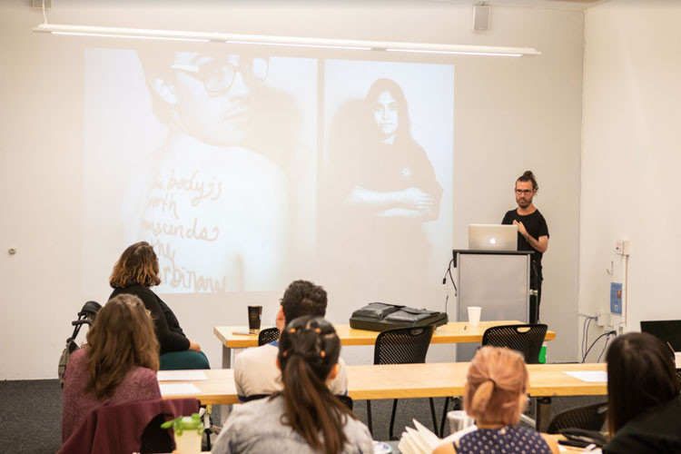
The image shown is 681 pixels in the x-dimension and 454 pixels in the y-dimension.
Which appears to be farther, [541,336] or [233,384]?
[541,336]

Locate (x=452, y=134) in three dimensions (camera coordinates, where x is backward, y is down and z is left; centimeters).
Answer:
(-714, -89, -109)

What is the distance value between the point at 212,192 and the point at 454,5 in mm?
2940

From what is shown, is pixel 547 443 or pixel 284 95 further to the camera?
pixel 284 95

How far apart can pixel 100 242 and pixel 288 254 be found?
1.66 m

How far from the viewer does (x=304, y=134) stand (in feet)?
22.4

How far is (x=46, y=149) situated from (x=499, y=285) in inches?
155

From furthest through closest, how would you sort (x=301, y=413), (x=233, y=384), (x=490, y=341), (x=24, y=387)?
(x=24, y=387) > (x=490, y=341) > (x=233, y=384) > (x=301, y=413)

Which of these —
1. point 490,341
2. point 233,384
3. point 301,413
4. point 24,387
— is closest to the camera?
point 301,413

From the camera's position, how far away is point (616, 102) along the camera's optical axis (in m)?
6.88

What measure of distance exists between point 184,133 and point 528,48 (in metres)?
3.09

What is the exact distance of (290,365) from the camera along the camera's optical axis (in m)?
1.83

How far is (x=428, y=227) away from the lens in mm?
7102

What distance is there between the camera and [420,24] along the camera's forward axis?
277 inches

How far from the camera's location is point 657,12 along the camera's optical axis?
20.5ft

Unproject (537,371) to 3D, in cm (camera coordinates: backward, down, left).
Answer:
(-371, 73, -99)

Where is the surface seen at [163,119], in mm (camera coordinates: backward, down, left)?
(-6527, -953, 1564)

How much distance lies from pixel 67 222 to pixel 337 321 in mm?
2589

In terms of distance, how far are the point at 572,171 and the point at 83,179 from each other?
4.68m

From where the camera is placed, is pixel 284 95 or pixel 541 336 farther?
pixel 284 95

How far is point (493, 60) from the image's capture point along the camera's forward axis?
23.8ft

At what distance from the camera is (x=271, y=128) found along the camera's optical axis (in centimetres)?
673

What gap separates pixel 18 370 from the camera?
20.7 feet
